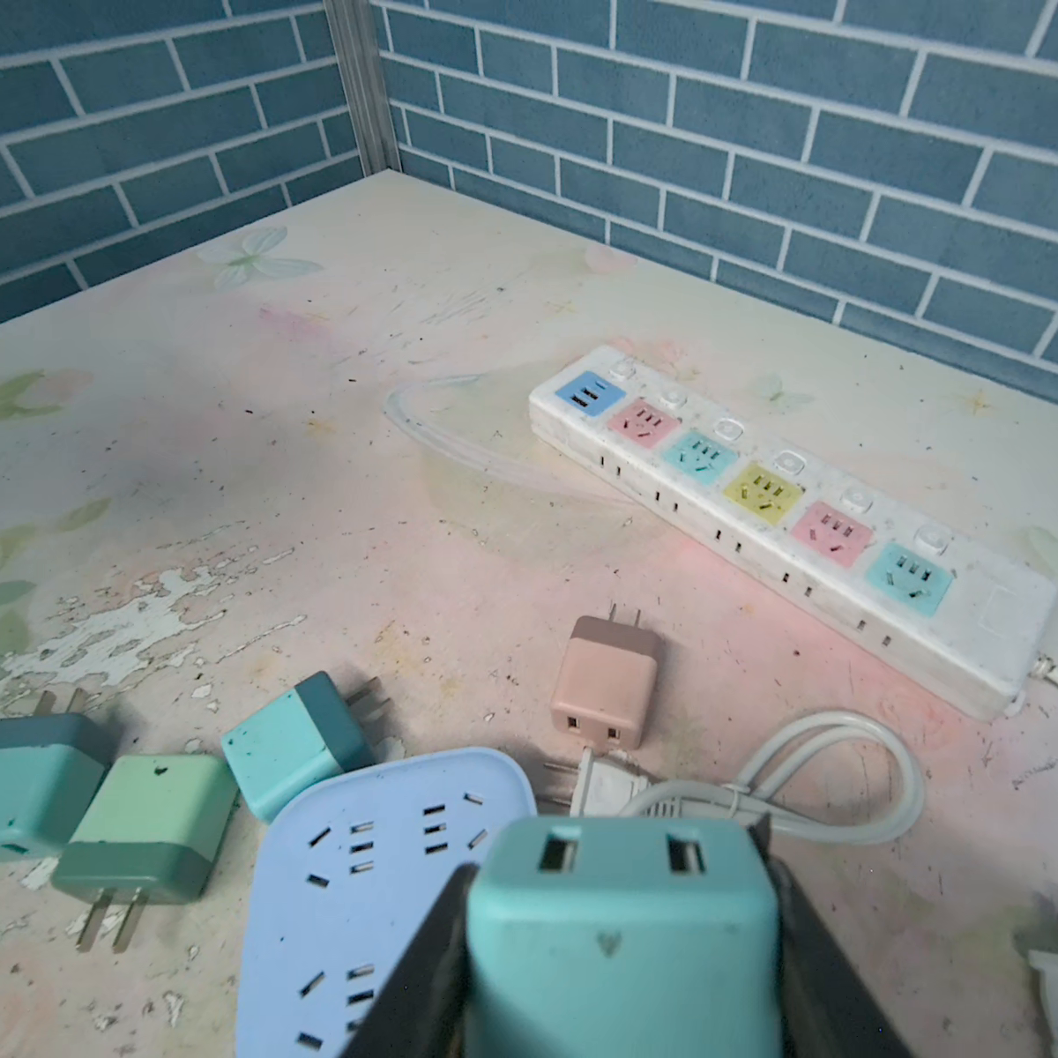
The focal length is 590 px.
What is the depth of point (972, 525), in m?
0.370
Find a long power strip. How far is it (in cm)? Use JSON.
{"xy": [929, 600], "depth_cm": 28.9}
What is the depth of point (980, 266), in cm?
45.9
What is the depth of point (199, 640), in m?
0.297
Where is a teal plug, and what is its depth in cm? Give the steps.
Position in the image: (624, 916)
Edges: (466, 937), (778, 937)
Size in the image = 778 - 466 = 312 px
Real size ≈ 3.8 cm
Distance from the camera = focal length * real size / size in the image = 590 * 3.8 / 312 = 7.2 cm
